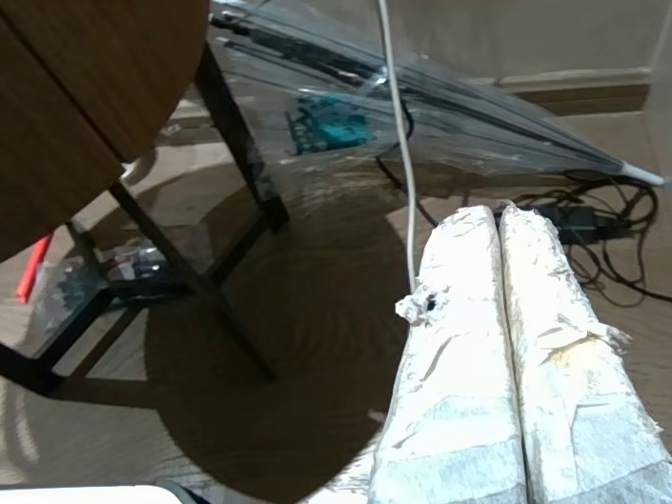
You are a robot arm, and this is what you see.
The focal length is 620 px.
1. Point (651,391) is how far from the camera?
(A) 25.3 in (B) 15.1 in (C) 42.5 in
A
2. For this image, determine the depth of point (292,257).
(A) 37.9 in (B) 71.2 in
A
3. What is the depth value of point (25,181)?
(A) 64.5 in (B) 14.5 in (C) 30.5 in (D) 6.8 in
B
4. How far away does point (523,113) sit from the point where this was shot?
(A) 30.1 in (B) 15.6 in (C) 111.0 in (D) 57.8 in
A
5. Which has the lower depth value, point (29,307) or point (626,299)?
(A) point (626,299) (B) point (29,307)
A
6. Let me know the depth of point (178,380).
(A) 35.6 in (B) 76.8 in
A
